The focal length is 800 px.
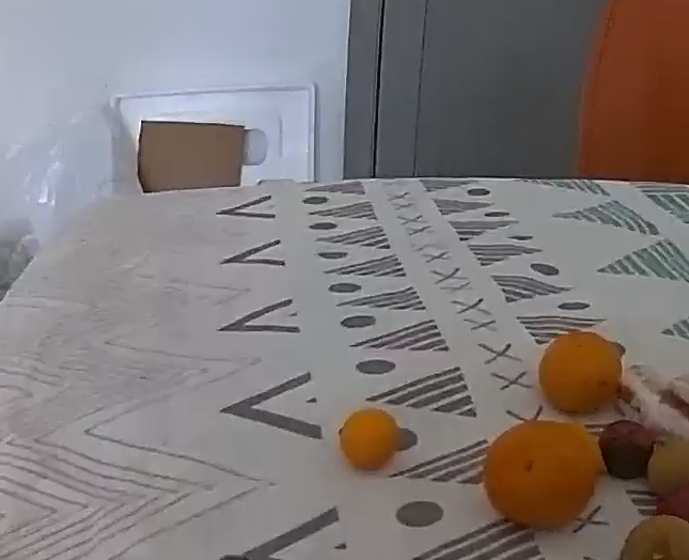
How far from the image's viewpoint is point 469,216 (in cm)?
55.9

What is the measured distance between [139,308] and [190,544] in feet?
0.630

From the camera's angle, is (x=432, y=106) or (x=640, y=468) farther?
(x=432, y=106)

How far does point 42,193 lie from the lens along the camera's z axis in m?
1.624

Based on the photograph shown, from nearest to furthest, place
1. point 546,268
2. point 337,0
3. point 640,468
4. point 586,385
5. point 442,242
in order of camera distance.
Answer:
point 640,468, point 586,385, point 546,268, point 442,242, point 337,0

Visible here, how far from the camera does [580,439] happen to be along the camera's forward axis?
0.933ft

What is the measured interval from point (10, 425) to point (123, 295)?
0.423 ft

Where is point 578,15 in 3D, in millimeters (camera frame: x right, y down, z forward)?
(514, -626, 1723)

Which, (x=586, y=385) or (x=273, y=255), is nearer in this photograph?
(x=586, y=385)

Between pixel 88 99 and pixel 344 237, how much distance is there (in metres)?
1.407

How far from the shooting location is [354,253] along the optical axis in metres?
0.504

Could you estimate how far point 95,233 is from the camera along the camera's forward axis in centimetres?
55.2

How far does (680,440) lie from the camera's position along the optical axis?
0.982 feet

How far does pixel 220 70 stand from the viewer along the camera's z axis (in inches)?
68.62

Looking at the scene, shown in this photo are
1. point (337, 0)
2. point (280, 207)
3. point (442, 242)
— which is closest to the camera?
point (442, 242)

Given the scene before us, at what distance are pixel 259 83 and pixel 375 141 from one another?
30.2 cm

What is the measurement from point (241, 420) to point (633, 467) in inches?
6.68

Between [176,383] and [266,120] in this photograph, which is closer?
[176,383]

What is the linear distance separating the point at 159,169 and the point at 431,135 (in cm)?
62.5

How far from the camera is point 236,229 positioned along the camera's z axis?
21.41 inches

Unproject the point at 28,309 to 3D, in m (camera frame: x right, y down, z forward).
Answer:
(-0.191, 0.013, 0.450)

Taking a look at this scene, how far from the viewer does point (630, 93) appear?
2.666 feet

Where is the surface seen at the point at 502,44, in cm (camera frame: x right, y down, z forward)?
(34.1, -54.5, 174.5)
